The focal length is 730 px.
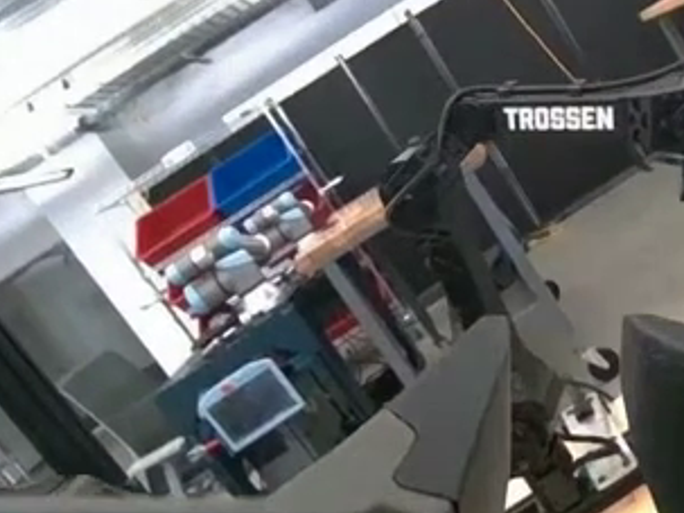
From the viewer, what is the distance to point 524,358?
71.9cm

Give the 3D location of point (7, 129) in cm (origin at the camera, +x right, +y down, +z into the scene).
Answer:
(-199.5, -78.6, 492.0)

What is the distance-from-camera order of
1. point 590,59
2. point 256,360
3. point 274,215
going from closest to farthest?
point 256,360 → point 274,215 → point 590,59

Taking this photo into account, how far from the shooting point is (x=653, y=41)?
14.494 feet

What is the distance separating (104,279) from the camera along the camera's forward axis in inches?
203.12

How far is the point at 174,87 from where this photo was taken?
4.981 meters

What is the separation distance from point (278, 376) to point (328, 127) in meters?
2.350

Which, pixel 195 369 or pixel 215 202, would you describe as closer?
pixel 195 369

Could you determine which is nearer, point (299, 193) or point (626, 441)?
point (626, 441)

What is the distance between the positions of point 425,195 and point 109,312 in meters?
4.830

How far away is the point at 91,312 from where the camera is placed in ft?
17.040

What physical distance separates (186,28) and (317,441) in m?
2.954

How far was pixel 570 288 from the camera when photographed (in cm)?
372.1

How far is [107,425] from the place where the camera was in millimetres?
3109

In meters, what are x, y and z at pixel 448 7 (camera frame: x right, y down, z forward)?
(0.670, -1.578, 4.529)

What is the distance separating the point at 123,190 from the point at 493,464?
5210 mm

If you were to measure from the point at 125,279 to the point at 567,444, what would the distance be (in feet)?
15.150

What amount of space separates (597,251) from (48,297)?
352.1 centimetres

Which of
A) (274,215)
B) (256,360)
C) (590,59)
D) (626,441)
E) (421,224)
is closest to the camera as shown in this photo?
(421,224)

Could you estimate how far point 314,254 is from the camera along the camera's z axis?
8.661 ft

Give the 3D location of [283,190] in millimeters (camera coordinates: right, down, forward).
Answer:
(-277, -335, 3816)

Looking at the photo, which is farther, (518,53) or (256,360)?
(518,53)

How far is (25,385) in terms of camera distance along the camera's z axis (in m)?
0.757
